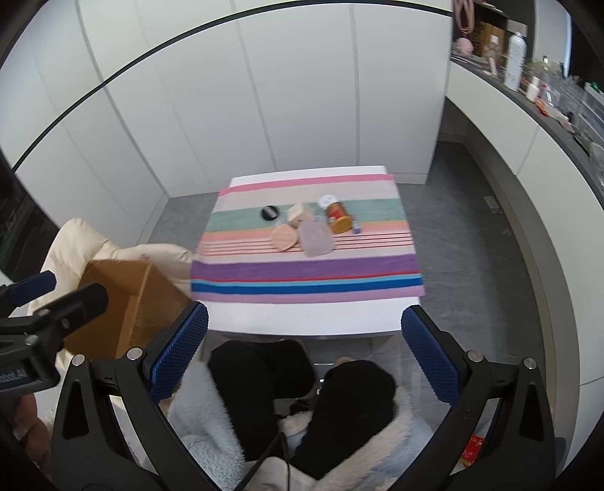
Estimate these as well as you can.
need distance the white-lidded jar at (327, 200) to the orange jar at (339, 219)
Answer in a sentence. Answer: The actual distance between the white-lidded jar at (327, 200) and the orange jar at (339, 219) is close to 10.7 centimeters.
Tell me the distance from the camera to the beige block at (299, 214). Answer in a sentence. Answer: Along the camera's viewing axis, the beige block at (299, 214) is 58.3 centimeters out.
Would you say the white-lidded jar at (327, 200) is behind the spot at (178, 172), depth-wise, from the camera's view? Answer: nope
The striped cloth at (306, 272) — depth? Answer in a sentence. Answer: The range from the camera to the striped cloth at (306, 272) is 55.3 centimeters.
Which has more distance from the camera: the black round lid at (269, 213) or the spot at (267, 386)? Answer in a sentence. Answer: Seen from the camera, of the spot at (267, 386) and the black round lid at (269, 213) the further one is the black round lid at (269, 213).
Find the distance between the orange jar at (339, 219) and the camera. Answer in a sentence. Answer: From the lens, the orange jar at (339, 219) is about 57.1 centimeters away.
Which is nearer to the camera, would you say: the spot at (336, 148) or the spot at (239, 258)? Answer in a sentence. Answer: From the camera's viewpoint, the closer of the spot at (336, 148) and the spot at (239, 258) is the spot at (239, 258).
